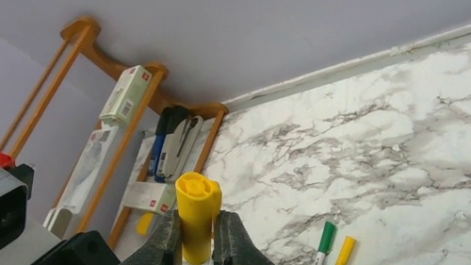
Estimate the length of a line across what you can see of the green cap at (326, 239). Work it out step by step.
Real size ≈ 3.9 cm
Endpoints: (323, 252), (331, 222)
Size in pixels = √((331 − 323)² + (252 − 222)²) = 31 px
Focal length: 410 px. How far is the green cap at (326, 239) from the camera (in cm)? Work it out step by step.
Depth = focal length × real size ÷ size in pixels = 410 × 3.9 ÷ 31 = 51.6 cm
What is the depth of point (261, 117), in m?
0.728
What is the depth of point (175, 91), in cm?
83.4
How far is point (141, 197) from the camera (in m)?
0.774
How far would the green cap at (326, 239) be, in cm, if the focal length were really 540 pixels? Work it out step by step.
Depth = focal length × real size ÷ size in pixels = 540 × 3.9 ÷ 31 = 67.9 cm
